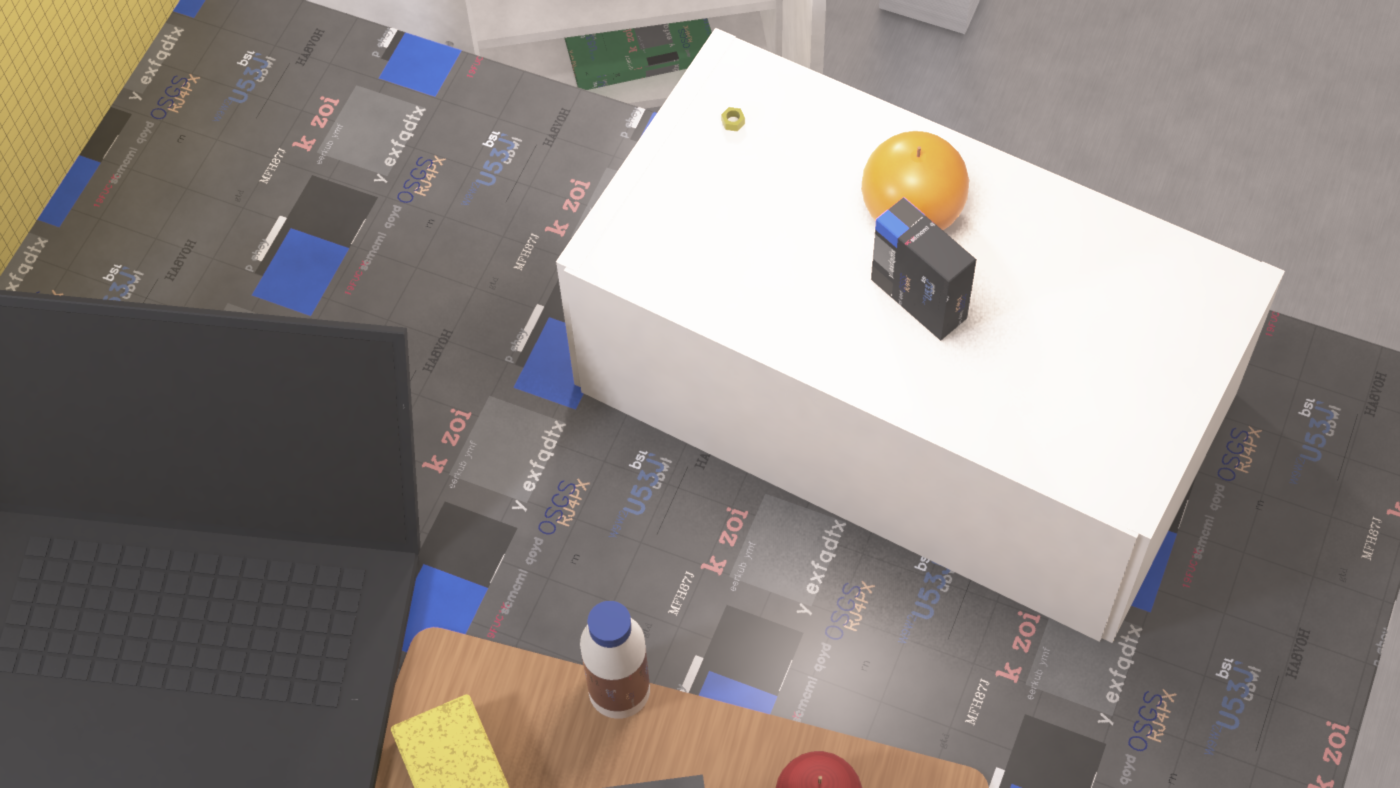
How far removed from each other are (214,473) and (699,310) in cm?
39.2

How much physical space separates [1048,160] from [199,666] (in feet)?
5.233

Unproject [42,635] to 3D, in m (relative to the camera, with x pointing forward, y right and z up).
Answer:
(1.669, -0.495, -0.182)

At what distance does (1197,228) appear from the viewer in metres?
2.860

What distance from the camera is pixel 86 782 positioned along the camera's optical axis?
1.614 meters

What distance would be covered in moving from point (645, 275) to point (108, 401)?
0.409 m

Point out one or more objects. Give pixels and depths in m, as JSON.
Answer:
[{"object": "laptop", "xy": [200, 545], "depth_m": 1.704}, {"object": "bottle", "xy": [615, 661], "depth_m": 1.554}]

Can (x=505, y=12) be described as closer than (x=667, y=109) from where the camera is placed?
No

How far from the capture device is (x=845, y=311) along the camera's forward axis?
1.595 metres

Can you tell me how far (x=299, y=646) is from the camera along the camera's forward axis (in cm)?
166.2

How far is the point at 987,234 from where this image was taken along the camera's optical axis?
1624mm

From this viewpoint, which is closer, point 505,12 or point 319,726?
point 319,726

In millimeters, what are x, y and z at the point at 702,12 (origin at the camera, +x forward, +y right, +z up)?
(2812, 3, 484)

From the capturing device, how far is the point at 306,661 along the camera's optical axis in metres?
1.655

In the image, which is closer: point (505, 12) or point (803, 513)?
point (803, 513)

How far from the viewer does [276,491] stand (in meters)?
1.675

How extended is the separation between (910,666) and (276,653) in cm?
47.4

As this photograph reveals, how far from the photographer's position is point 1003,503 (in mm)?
1563
